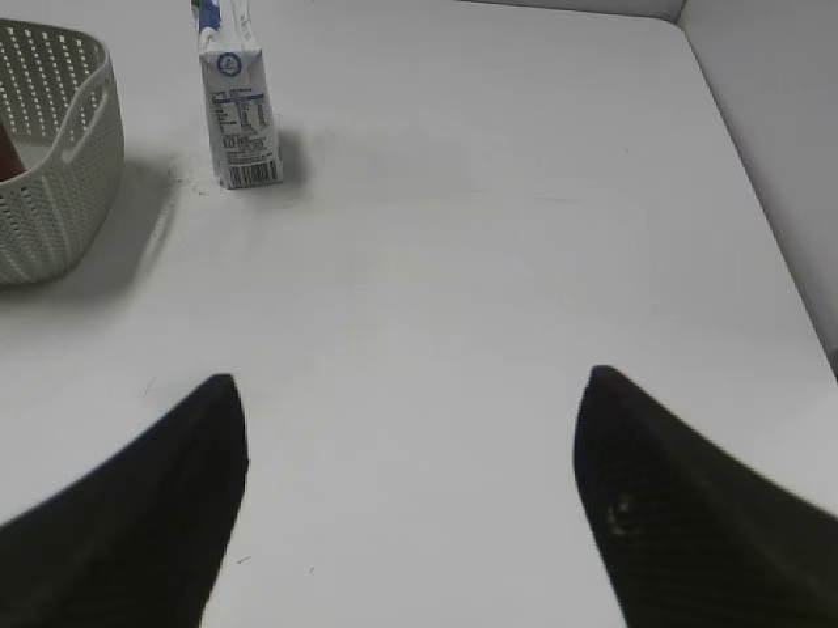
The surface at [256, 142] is 0.04 meters above the table.
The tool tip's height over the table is 0.20 meters.
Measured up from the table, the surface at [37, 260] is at 0.03 meters.
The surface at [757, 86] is 0.03 meters above the table.
